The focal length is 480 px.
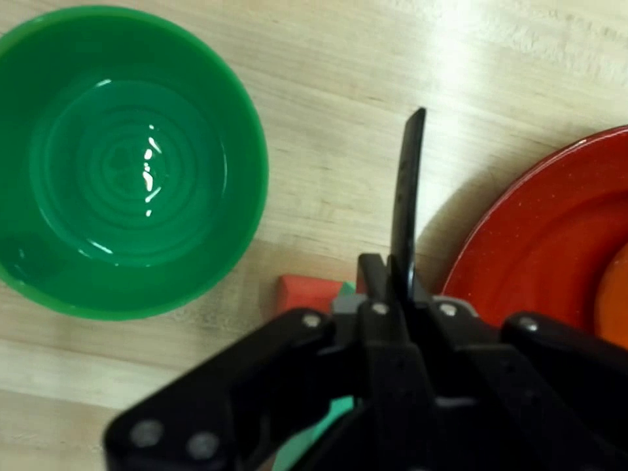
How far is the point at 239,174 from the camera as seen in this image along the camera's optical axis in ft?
0.68

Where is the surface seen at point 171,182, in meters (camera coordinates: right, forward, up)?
(-0.069, 0.230, 0.025)

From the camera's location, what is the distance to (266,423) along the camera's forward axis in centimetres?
10.3

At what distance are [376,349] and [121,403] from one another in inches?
8.12

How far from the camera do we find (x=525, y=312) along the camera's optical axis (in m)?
0.13

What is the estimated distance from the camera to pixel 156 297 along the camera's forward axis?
19.8cm

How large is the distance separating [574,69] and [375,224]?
0.14m

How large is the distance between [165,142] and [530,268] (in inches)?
8.26

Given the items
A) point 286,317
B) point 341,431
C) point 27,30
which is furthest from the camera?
point 27,30

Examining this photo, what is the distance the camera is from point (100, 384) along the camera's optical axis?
9.97 inches

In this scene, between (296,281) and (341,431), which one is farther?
(296,281)

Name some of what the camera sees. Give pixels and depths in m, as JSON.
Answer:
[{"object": "orange bowl", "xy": [618, 307], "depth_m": 0.254}, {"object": "green bowl", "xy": [108, 311], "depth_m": 0.191}, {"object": "red plate", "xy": [535, 202], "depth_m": 0.254}]

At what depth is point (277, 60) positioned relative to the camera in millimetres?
242

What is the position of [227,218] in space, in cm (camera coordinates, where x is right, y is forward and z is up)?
(-3.9, 21.4, 0.8)

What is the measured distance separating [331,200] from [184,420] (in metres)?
0.18

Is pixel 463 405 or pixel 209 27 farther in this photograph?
pixel 209 27

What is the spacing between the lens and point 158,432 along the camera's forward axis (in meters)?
0.08

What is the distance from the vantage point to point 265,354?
104 millimetres
